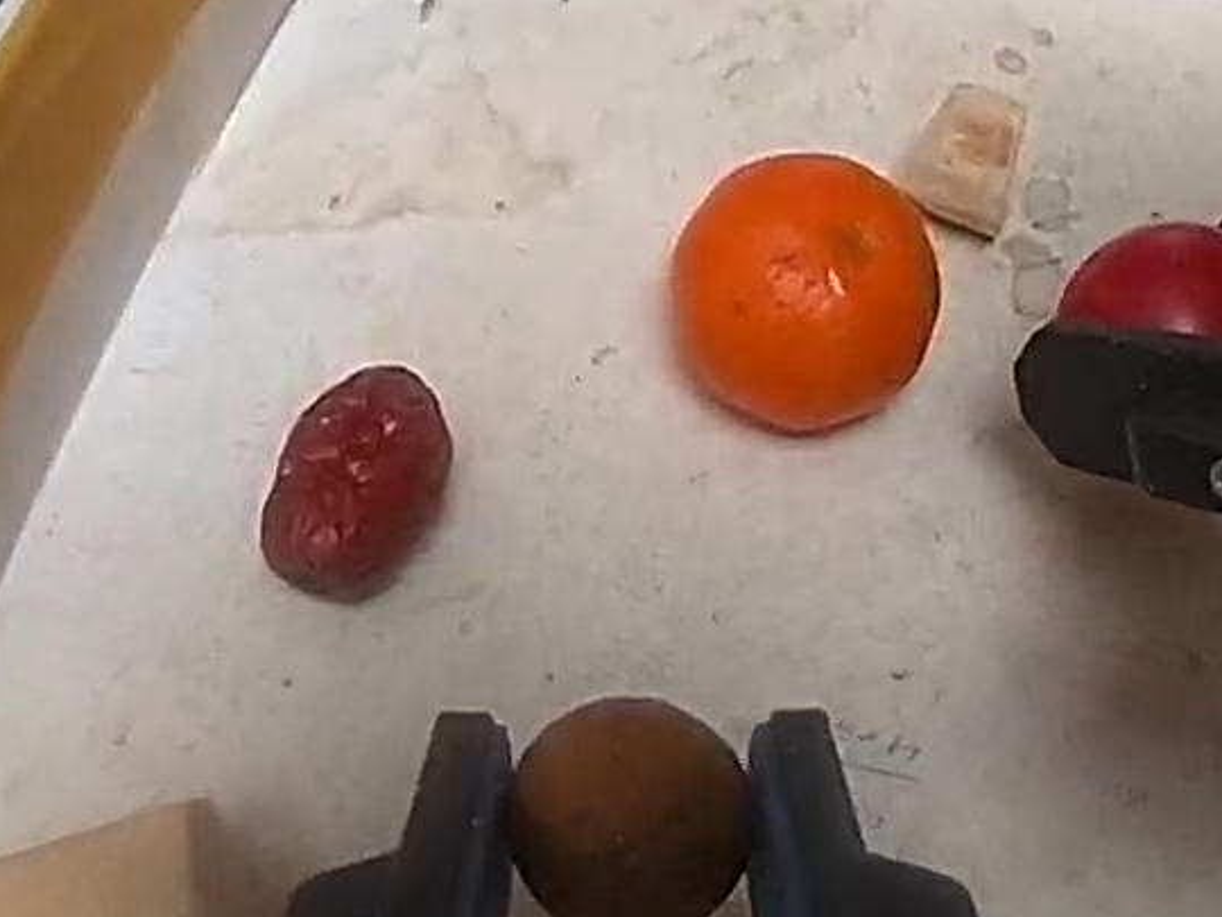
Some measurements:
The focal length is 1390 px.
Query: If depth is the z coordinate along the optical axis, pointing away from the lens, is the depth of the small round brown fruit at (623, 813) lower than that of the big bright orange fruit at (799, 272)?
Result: yes
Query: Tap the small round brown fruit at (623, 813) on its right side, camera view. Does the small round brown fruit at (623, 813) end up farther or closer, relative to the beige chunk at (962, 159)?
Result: farther
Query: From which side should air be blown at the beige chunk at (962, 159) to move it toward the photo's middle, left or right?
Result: right
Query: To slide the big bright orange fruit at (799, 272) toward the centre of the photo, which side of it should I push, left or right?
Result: right
